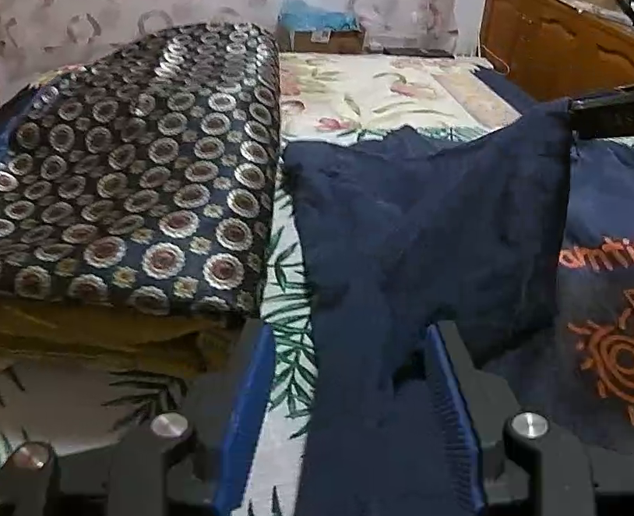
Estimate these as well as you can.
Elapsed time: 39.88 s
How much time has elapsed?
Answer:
The elapsed time is 39.88 s.
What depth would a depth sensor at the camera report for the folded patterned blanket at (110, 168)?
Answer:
8.9 inches.
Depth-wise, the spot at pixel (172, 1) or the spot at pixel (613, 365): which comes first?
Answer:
The spot at pixel (613, 365).
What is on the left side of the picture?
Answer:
It is a folded dark cloth with a shiny pattern of round medallions.
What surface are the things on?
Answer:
A bed with a leaf-and-flower-print sheet
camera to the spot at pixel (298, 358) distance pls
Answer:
9.4 inches.
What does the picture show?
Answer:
A gripper's jaws are in front of a bed holding dark navy fabric with orange print and a folded dark cloth with a round medallion pattern.
